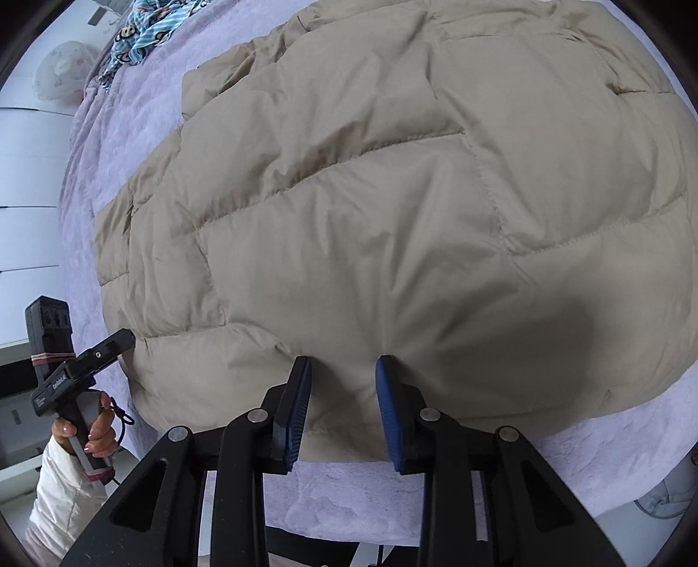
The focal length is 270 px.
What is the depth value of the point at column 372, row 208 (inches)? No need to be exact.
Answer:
4 inches
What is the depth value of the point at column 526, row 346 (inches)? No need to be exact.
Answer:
3 inches
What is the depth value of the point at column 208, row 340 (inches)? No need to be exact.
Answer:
6 inches
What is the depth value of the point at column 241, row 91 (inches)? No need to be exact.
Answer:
5 inches
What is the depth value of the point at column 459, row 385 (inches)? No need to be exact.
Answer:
4 inches
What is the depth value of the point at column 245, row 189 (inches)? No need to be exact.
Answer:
5 inches
